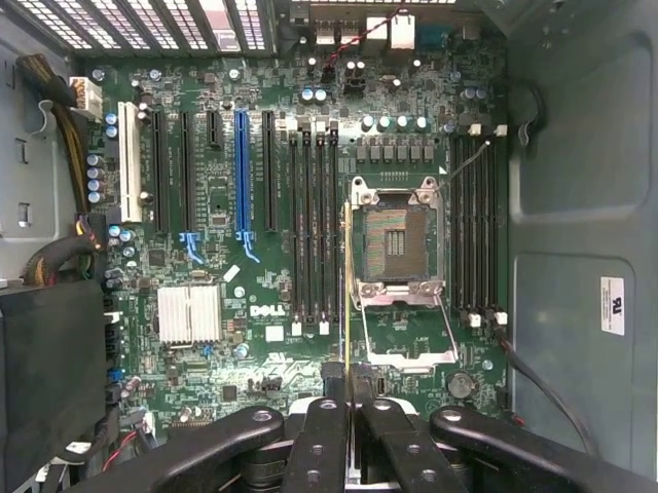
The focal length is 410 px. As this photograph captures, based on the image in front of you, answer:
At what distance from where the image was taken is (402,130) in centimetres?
31.3

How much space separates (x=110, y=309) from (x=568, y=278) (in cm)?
32.2

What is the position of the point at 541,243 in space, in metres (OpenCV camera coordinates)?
(0.150, -0.005, 0.282)

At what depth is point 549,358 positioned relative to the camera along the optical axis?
0.27 meters

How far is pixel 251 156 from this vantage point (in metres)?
0.31

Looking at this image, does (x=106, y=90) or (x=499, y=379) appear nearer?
(x=106, y=90)

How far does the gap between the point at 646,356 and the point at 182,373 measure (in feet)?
0.96

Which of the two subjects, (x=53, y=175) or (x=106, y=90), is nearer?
(x=53, y=175)

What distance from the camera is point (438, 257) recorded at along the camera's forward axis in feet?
1.04

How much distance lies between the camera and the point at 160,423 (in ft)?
1.02

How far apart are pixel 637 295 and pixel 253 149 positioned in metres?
0.26

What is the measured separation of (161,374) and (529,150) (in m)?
0.33

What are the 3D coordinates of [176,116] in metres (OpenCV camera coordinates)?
(-0.114, -0.102, 0.303)

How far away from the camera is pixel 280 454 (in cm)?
9.6

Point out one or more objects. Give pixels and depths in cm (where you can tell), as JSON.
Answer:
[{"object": "gpu", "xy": [348, 299]}, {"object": "open processor socket", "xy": [393, 240], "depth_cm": 31.4}]

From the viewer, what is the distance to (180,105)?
0.995 feet

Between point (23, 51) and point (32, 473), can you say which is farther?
point (23, 51)

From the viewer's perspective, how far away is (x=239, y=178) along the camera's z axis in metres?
0.30
